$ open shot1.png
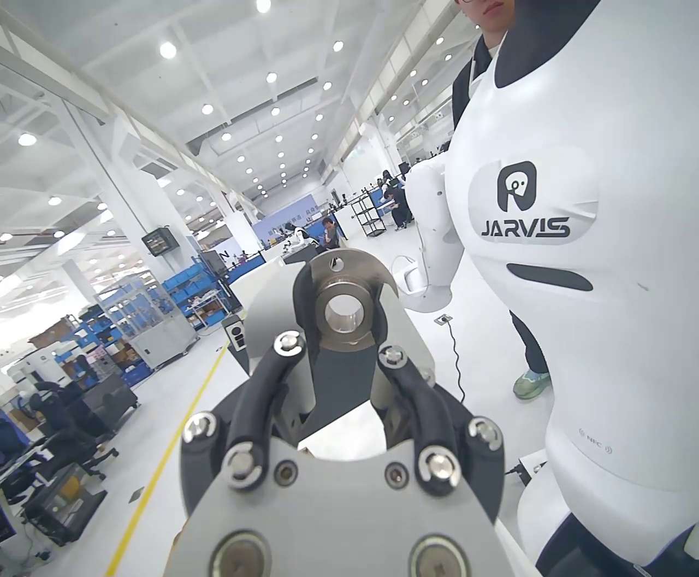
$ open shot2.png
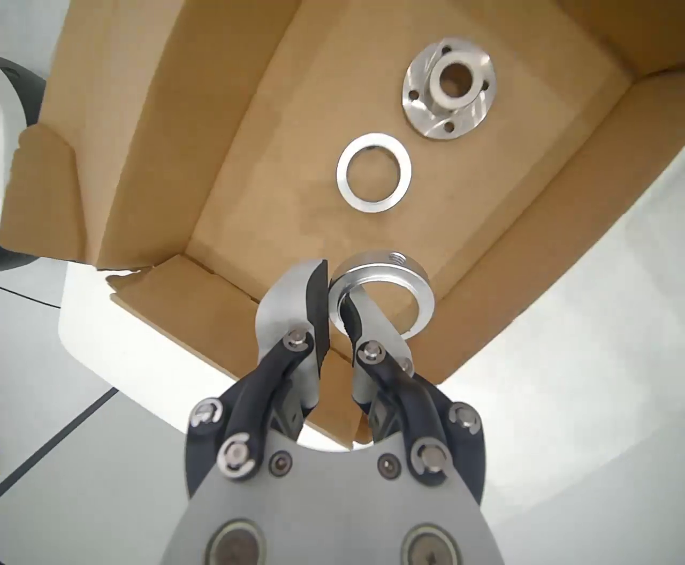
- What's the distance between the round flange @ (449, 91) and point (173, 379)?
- 37 cm
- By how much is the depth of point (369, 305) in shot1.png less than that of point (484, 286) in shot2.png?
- 4 cm
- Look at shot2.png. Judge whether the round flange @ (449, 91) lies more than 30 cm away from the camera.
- no
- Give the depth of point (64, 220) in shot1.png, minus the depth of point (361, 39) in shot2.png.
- 547 cm
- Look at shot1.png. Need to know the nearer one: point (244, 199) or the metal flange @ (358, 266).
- the metal flange @ (358, 266)
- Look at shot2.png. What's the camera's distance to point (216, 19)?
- 13 cm
